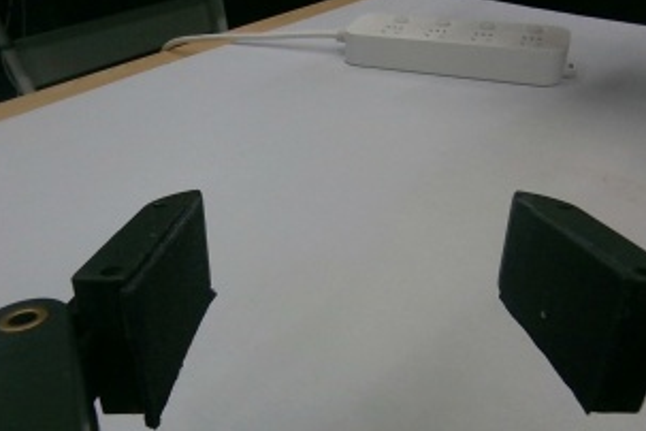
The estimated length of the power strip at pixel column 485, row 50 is 20.1 centimetres.
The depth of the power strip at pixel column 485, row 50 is 40.6 centimetres.
